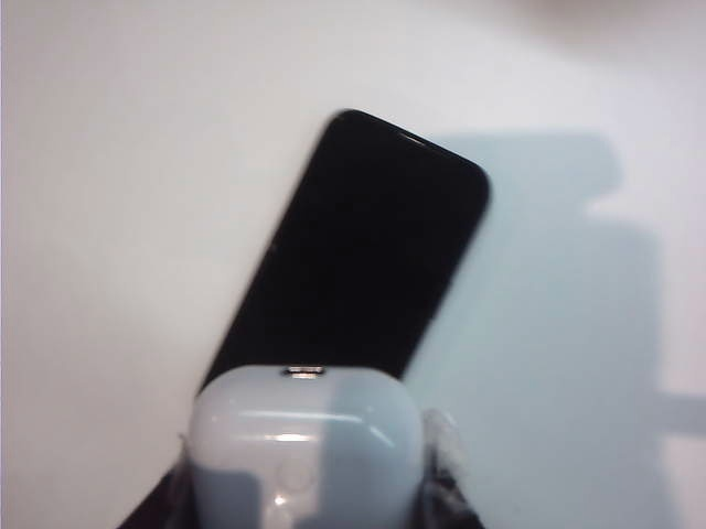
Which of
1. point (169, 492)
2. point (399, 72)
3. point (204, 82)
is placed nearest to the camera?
point (169, 492)

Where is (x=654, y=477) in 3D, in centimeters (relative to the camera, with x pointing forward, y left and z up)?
(19.0, -11.2, -8.1)

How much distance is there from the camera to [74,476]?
0.263m

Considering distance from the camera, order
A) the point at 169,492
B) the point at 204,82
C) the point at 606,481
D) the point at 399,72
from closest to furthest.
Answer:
1. the point at 169,492
2. the point at 606,481
3. the point at 399,72
4. the point at 204,82

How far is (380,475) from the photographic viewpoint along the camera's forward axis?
8.5cm

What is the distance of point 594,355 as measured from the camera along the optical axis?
0.199m

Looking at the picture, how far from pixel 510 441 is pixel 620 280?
7.8 cm

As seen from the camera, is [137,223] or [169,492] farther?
[137,223]

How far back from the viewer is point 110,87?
0.273 metres

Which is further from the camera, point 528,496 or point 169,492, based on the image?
point 528,496

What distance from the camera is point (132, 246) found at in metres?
0.263

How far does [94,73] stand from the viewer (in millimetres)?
277

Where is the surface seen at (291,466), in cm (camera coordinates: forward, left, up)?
(8.3, 1.1, -3.4)

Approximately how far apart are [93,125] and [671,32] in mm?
280

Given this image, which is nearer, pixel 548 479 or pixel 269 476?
pixel 269 476

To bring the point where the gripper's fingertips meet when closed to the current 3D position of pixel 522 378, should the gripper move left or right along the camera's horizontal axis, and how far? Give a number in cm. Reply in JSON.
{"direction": "right", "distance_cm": 7.6}

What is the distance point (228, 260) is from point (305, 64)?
0.335 feet

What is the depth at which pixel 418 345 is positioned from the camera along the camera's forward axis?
8.30 inches

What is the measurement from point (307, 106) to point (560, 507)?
0.205m

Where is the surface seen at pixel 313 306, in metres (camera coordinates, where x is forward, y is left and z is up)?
(0.222, 0.020, -0.020)

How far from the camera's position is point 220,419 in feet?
0.285

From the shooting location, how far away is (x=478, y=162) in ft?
0.711

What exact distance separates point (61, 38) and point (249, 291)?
0.192 meters

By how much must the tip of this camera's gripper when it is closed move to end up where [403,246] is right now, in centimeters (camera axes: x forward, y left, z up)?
(11.7, -2.8, 4.4)

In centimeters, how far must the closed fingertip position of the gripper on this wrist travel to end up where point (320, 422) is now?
1.5

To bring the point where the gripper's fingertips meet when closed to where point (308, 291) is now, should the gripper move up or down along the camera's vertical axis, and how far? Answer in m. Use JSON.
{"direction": "up", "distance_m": 0.024}

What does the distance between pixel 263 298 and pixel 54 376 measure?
135mm
